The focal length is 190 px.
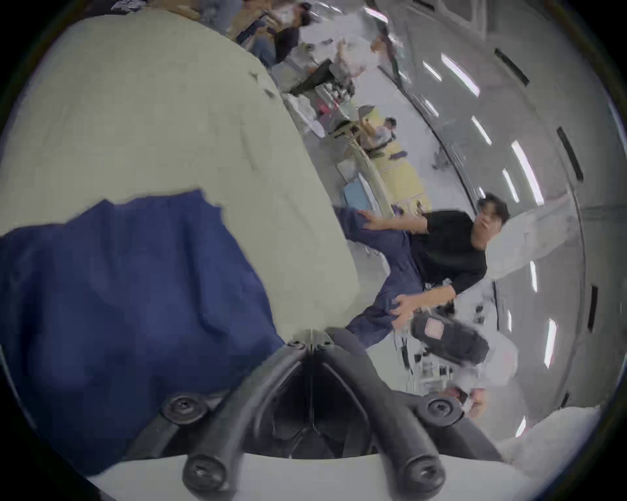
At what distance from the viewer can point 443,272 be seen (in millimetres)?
851

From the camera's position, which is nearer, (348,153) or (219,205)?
(219,205)

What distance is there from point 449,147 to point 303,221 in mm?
6191

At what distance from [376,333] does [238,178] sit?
0.80 m

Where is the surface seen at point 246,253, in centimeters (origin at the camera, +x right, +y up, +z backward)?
(-8.5, -0.3, -22.7)

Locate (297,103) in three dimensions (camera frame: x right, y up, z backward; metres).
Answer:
(-0.088, 0.809, -0.805)

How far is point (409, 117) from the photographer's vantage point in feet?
13.90

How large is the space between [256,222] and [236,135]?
0.18 meters

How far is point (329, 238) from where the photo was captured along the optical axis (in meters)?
0.46

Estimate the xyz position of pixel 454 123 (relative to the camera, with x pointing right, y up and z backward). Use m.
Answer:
(4.161, 3.775, -3.535)

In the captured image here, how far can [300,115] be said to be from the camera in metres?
0.76

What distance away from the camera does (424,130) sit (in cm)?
415.1

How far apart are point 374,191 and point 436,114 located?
14.881 ft

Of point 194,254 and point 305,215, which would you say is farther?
point 305,215

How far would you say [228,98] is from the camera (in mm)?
289

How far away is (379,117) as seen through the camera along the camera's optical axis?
13.713 feet

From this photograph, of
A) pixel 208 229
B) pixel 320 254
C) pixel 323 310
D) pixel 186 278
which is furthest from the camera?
pixel 320 254

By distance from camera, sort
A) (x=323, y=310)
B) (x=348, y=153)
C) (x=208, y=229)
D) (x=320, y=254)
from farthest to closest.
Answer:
(x=348, y=153)
(x=320, y=254)
(x=323, y=310)
(x=208, y=229)

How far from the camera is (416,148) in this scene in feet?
14.26

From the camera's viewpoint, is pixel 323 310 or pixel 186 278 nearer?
pixel 186 278

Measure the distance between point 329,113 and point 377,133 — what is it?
238.4cm

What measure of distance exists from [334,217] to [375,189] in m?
2.27

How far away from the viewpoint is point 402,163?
161.75 inches
